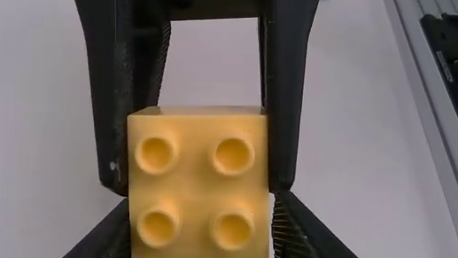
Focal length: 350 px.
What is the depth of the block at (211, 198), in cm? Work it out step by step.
Real span: about 3.1 cm
Opposite edges: (128, 198), (269, 198)
Span in the image = 269 - 128 = 141 px
Depth = focal length * real span / span in the image = 350 * 3.1 / 141 = 7.7 cm
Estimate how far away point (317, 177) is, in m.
0.295
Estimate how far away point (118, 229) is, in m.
0.072
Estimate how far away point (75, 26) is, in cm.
30.1
